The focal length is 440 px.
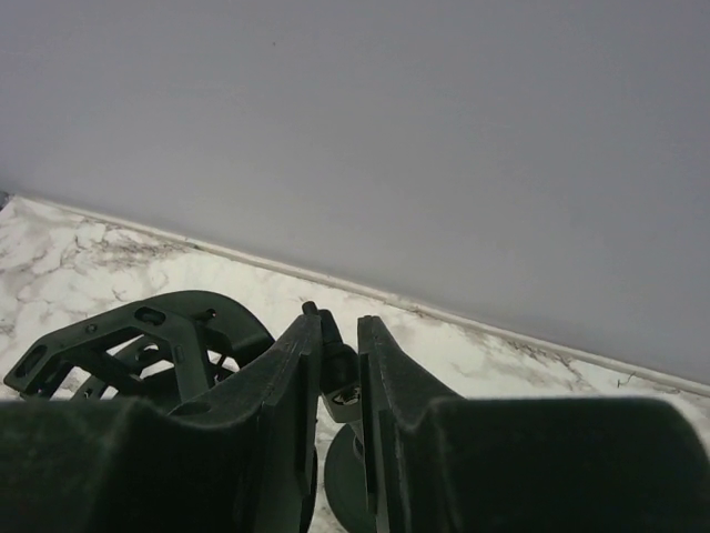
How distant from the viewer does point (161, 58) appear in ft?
0.988

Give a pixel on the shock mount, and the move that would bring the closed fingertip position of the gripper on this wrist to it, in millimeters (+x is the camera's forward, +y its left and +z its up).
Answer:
[144, 333], offset (-6, 64, -2)

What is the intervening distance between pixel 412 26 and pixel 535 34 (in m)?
0.059

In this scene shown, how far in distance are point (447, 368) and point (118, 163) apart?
1.312 feet

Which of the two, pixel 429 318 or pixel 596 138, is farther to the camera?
pixel 429 318

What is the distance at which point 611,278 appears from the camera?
0.323 meters

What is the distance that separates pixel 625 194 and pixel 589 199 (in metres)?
0.019

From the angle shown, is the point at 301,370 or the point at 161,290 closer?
the point at 301,370

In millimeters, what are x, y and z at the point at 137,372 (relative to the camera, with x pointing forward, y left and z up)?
(167, 86, -40)

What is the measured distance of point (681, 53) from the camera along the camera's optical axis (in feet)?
0.603

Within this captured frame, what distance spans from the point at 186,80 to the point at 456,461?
344mm

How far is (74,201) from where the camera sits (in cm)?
59.1

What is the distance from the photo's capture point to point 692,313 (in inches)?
12.67

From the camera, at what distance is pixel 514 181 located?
280mm

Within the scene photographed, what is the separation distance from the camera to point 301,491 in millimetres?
106

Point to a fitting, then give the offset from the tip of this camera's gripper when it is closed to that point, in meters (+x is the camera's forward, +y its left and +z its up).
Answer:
(340,376), offset (0.006, 0.000, -0.019)

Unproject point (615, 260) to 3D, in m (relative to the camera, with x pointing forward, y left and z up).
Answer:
(0.306, -0.182, 0.006)

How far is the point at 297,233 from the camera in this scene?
0.442 meters

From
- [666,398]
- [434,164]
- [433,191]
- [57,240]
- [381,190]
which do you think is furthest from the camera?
[57,240]
